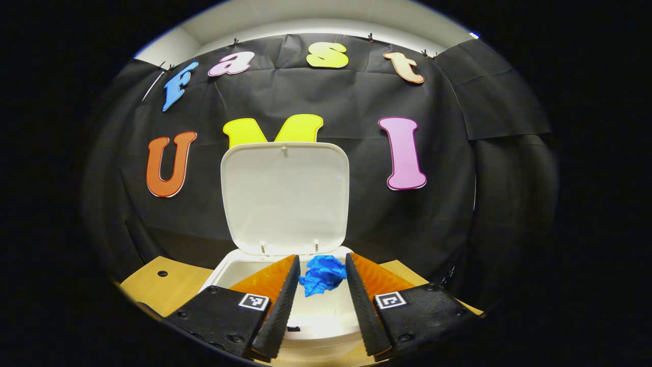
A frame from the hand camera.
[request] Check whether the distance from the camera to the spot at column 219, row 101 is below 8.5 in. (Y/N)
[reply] N.
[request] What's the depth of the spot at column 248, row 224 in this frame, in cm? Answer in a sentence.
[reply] Relative to the camera, the spot at column 248, row 224 sits at a depth of 21.3 cm.
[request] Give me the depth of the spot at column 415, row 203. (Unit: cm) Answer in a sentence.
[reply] The distance between the lens and the spot at column 415, row 203 is 53.9 cm.
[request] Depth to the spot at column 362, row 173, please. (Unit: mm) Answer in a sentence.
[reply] Relative to the camera, the spot at column 362, row 173 sits at a depth of 596 mm.
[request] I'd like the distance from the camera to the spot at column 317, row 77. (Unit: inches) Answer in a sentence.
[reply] The distance between the lens and the spot at column 317, row 77 is 19.7 in.
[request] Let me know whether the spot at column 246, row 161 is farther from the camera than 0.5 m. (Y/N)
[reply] N.
